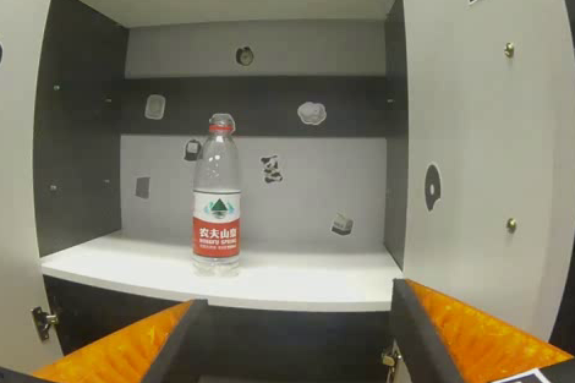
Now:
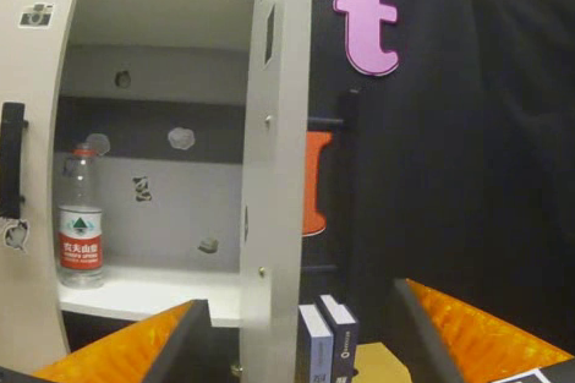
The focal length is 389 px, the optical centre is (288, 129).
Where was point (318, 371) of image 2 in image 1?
hidden
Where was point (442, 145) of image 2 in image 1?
hidden
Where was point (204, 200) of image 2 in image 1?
[339, 177]
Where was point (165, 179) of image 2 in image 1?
[297, 157]
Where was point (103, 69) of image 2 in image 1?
[222, 46]
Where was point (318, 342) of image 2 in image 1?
hidden
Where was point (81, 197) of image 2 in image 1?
[218, 178]
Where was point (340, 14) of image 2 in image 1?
out of view
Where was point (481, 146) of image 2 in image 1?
out of view
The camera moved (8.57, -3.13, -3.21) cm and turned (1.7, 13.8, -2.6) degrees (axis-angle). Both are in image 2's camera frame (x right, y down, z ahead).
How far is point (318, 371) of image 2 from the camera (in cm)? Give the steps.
Match in image 1: hidden, so can't triangulate
Estimated depth ≈ 58.4 cm
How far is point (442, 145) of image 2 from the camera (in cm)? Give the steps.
Match in image 1: hidden, so can't triangulate
Estimated depth ≈ 103.5 cm
